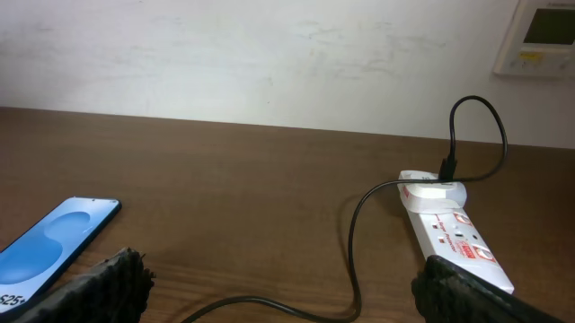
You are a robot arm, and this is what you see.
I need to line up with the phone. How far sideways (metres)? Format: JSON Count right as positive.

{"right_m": -0.248}

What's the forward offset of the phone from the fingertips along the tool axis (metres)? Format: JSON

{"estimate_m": 0.151}

